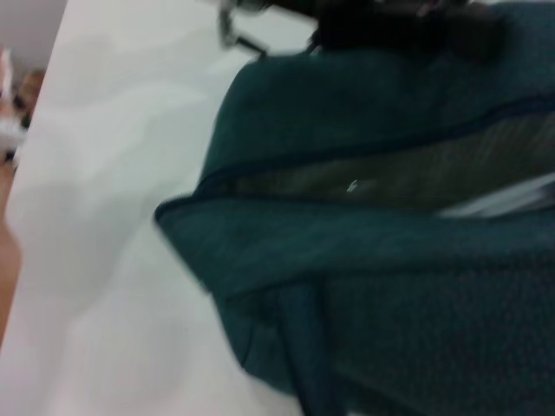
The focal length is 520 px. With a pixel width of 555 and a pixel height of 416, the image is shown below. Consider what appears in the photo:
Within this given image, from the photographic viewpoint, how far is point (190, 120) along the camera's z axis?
488 mm

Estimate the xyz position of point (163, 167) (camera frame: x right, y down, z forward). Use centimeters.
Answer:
(-10.3, -3.6, 45.1)

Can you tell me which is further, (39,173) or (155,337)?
(39,173)

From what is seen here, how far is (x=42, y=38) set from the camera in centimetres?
110.7

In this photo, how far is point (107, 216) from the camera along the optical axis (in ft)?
1.371

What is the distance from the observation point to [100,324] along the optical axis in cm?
34.8

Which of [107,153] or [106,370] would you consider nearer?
[106,370]

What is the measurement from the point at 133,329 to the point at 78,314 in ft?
0.138

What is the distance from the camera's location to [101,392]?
317mm

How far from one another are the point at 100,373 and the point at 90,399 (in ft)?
0.055

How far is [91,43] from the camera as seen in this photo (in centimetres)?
57.5

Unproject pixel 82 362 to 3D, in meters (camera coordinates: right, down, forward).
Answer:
(-0.125, 0.096, 0.331)

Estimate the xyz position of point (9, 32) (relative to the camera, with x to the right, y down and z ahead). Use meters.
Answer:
(-0.563, -0.366, 1.091)

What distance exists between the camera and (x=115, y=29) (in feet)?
1.937

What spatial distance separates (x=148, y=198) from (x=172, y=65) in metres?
0.180

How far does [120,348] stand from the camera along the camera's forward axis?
335mm

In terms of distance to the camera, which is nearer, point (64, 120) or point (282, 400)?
point (282, 400)

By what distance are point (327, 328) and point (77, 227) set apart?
0.932ft

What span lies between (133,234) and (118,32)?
29.1 cm

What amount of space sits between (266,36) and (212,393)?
0.394 metres

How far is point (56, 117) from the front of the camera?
499mm
